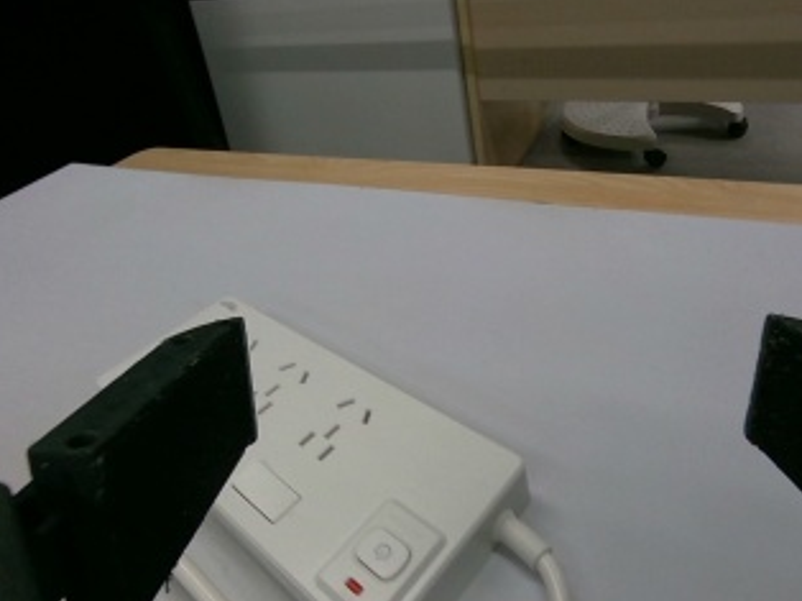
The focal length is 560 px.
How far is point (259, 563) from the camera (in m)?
0.213
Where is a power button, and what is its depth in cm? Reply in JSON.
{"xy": [381, 551], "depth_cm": 19.0}
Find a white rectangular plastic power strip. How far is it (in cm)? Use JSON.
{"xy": [371, 489], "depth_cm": 21.2}
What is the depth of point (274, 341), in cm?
29.1
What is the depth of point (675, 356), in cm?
27.8
